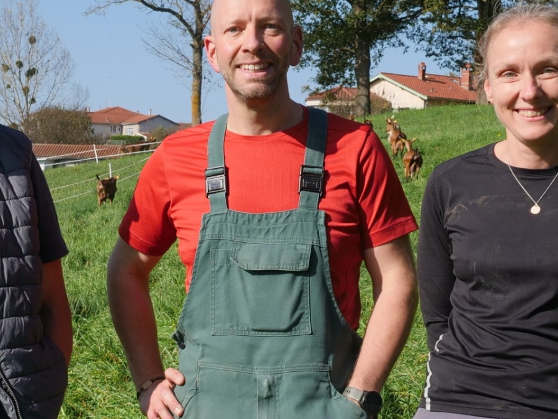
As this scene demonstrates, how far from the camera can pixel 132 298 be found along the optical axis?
2838 mm

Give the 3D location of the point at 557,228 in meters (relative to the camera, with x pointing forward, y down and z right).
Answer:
(2.46, 0.05, 0.69)

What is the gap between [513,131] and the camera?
2612mm

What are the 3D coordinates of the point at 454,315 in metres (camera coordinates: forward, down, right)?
(2.61, 0.28, 0.47)

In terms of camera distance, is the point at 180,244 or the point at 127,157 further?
the point at 127,157

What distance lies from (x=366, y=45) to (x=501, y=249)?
1580 inches

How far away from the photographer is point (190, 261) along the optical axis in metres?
2.65

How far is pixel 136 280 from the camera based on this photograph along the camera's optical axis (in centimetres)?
286

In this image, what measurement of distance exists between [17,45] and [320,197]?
50.8 meters

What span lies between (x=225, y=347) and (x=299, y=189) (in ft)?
1.50

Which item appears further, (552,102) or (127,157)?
(127,157)

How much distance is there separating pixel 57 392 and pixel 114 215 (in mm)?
12067

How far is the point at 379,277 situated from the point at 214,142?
580 millimetres

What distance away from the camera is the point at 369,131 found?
2.68m

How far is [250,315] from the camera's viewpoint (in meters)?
2.50

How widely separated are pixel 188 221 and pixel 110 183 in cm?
1404

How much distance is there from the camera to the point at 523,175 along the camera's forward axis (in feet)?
8.46

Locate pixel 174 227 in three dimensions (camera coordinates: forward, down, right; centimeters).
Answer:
(282, 5, -31)

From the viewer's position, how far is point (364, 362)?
2.51 meters

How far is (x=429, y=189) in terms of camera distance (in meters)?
2.78
